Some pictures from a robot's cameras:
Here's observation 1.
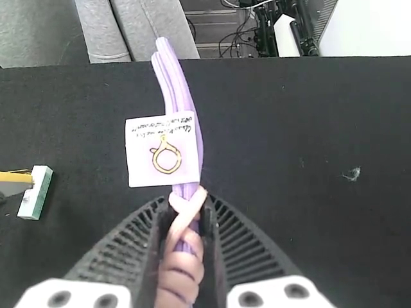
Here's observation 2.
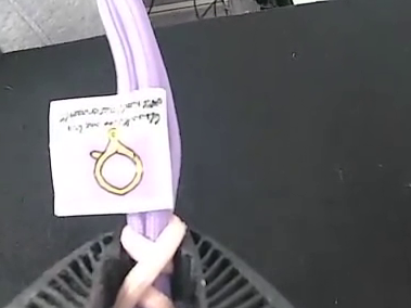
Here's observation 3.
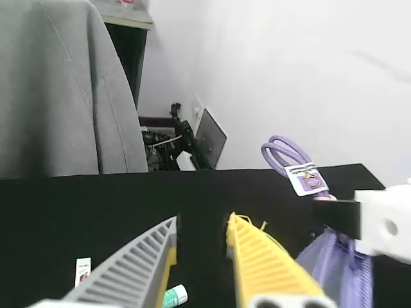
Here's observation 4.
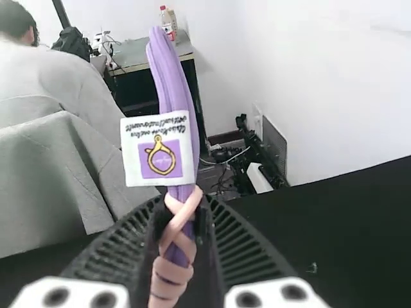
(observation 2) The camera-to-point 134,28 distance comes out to 14.4 centimetres.
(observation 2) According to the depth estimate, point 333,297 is 31.2 centimetres from the camera.
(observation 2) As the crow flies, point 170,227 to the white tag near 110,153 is 2.5 centimetres.
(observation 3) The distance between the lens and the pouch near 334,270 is 20.4 centimetres.
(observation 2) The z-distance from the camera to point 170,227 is 13.2 centimetres.
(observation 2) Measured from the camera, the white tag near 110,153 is 13.0 centimetres away.
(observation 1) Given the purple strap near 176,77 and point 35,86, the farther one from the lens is point 35,86.
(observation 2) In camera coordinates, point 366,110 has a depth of 36.7 centimetres.
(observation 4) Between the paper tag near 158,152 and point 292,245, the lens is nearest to the paper tag near 158,152.
